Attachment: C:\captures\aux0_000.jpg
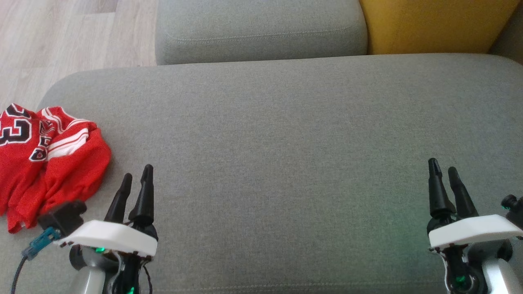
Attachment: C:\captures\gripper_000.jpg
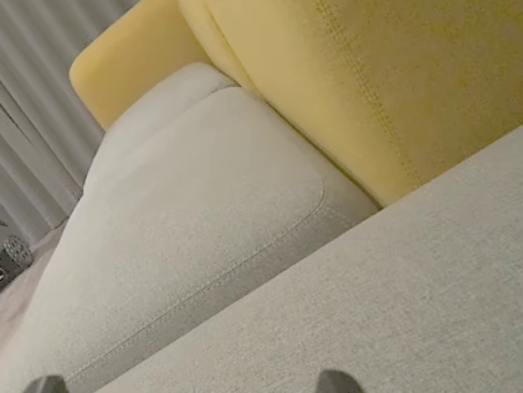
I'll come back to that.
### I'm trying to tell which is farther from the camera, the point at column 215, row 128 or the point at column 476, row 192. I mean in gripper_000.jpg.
point at column 215, row 128

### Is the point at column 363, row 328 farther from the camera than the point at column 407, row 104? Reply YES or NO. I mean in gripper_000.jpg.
NO.

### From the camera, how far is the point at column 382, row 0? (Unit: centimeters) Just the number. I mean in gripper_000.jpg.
56.9

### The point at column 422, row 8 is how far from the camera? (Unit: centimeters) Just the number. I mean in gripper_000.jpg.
57.1

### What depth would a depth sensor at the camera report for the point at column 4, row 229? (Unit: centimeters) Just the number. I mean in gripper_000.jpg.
347.1

